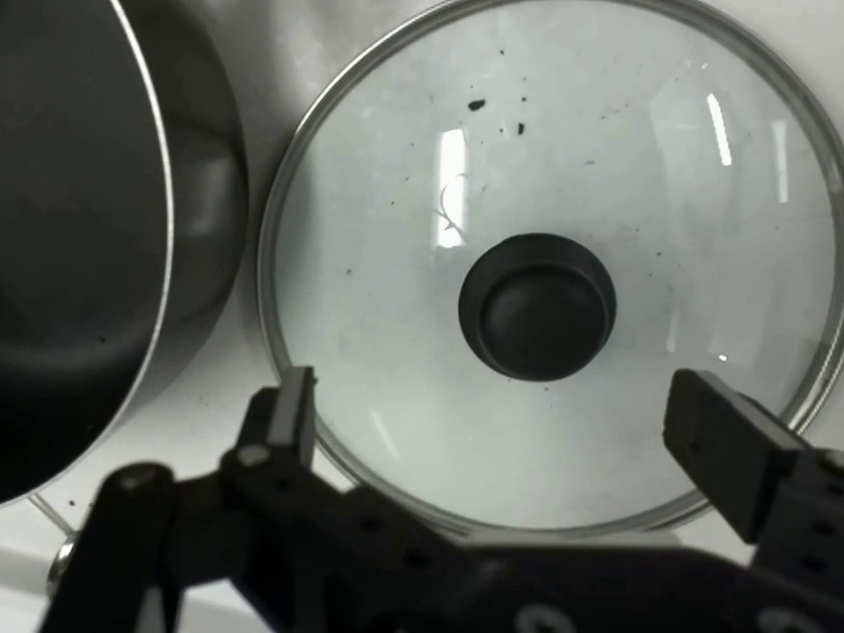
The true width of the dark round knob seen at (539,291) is 0.062 metres.
